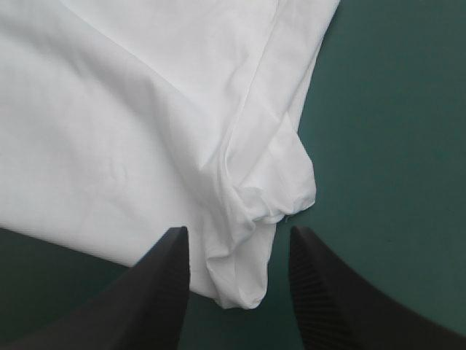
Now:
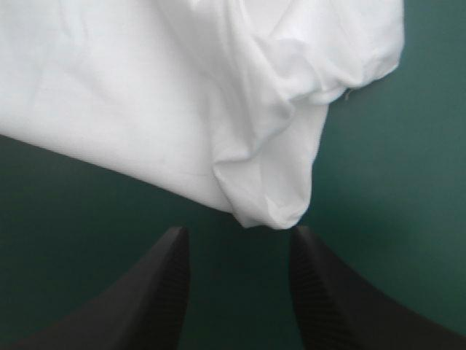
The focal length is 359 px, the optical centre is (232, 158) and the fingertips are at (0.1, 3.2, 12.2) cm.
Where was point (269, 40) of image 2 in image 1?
[240, 187]
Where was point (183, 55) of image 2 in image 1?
[188, 193]
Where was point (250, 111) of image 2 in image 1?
[230, 227]
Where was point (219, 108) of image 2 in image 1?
[210, 225]
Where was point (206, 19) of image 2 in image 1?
[207, 176]
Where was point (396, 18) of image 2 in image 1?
[310, 176]
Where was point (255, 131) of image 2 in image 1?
[232, 238]
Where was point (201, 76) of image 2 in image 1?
[199, 206]
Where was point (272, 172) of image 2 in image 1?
[242, 269]
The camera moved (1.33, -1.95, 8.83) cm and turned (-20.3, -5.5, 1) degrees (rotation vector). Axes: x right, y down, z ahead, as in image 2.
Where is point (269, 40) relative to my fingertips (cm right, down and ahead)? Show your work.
Match in image 1: (240, 187)
Lens distortion: small
Without the rotation = (240, 187) rotated by (20.3, 5.5, -1) degrees = (275, 56)
Shift in y = 56 - 40 = 16 px
Pixels from centre = 56 - 158 = -102 px
Depth = (focal length * move down - pixels from centre * move ahead) / shift = (359 * (-1.95) - (-102) * 8.83) / 16 = (-700.05 - (-900.66)) / 16 = 200.61 / 16 = 12.5 cm
Right of the camera = (x - centre x) * depth / focal length = (269 - 232) * 12.5 / 359 = 1.3 cm
Down from the camera = (y - centre y) * depth / focal length = (40 - 158) * 12.5 / 359 = -4.1 cm
From the fingertips = (right, down, depth) - fingertips = (1.3, -4.1, 12.5) - (0.1, 3.2, 12.2) = (1.2, -7.3, 0.3) cm
Would closing now pinch that exact spot? no
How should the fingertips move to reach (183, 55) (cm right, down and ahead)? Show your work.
Match in image 1: (188, 193)
Lens distortion: small
Without the rotation = (188, 193) rotated by (20.3, 5.5, -1) degrees = (222, 64)
Shift in x = 222 - 183 = 39 px
Pixels from centre = 222 - 232 = -10 px
Depth = (focal length * move right - pixels from centre * move ahead) / shift = (359 * 1.33 - (-10) * 8.83) / 39 = (477.47 - (-88.3)) / 39 = 565.77 / 39 = 14.5 cm
Right of the camera = (x - centre x) * depth / focal length = (183 - 232) * 14.5 / 359 = -2.0 cm
Down from the camera = (y - centre y) * depth / focal length = (55 - 158) * 14.5 / 359 = -4.2 cm
From the fingertips = (right, down, depth) - fingertips = (-2.0, -4.2, 14.5) - (0.1, 3.2, 12.2) = (-2.1, -7.4, 2.3) cm
Would closing now pinch that exact spot? no
